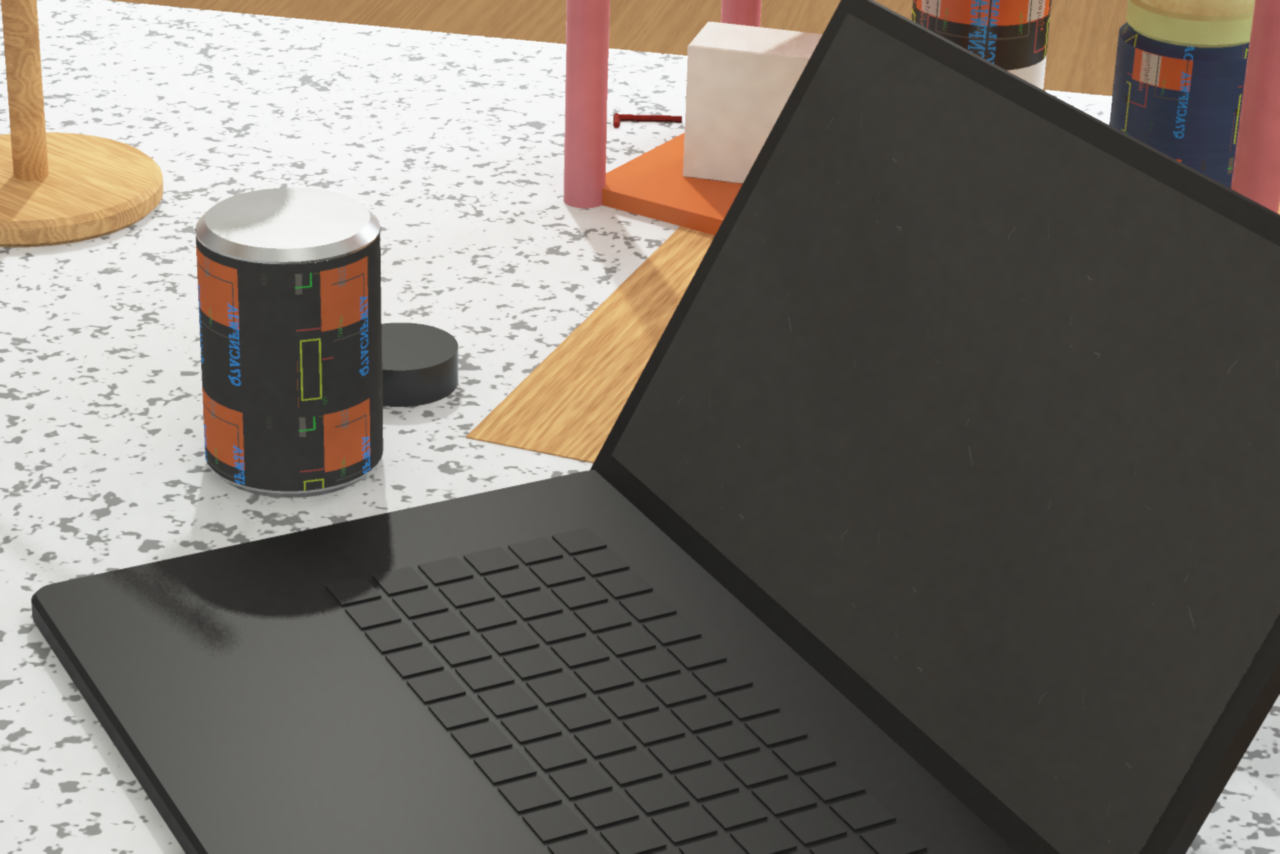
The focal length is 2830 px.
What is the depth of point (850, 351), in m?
1.059
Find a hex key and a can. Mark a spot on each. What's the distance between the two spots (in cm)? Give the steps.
Hex key: pixel (645, 118), depth ≈ 157.2 cm
Can: pixel (290, 340), depth ≈ 112.2 cm
Gap in the image plane ≈ 19.7 cm
Depth gap = 157.2 − 112.2 = 45.0 cm
Straight-line distance = √(gap in the image plane² + depth gap²) = √(19.7² + 45.0²) = 49.1 cm
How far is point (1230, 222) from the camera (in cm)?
93.1
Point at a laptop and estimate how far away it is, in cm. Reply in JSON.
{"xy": [793, 535], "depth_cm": 105.2}
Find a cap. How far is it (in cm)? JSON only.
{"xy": [417, 364], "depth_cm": 123.4}
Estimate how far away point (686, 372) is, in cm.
113.2
